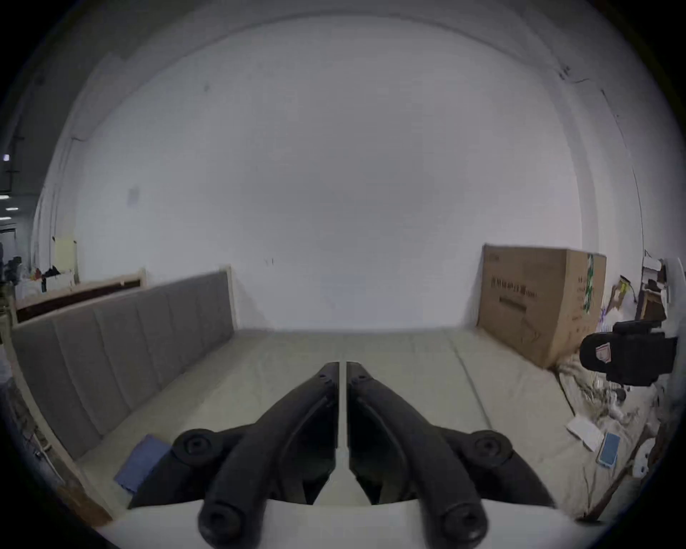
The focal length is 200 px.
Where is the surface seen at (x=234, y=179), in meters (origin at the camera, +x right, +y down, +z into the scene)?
(-0.659, -0.580, 1.028)

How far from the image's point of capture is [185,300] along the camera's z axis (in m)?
0.67

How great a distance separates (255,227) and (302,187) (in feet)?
1.14

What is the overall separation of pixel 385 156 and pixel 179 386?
1.41 m

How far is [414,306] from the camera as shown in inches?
42.39

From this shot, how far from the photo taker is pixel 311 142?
3.203ft

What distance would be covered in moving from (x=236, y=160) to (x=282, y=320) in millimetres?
1022

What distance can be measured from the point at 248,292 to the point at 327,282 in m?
0.48

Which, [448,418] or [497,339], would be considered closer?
[448,418]

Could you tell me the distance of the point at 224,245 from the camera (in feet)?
3.57

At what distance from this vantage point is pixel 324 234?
1050 millimetres

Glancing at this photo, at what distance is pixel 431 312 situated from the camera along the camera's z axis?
1076mm

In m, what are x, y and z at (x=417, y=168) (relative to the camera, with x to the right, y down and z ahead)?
(0.409, -0.588, 0.969)

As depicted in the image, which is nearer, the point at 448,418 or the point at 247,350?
the point at 448,418

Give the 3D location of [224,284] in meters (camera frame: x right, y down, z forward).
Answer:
(-0.643, 0.050, 0.978)

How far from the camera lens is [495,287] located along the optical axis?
3.123 ft

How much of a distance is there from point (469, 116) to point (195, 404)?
1980mm

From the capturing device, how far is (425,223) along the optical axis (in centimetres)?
101.2

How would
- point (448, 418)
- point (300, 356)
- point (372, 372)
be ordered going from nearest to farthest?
point (448, 418), point (372, 372), point (300, 356)

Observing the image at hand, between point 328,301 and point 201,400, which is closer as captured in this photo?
point 201,400

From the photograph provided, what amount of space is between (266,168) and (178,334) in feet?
3.15

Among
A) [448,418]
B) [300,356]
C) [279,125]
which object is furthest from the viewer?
[279,125]

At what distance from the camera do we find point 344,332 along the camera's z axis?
3.597 feet
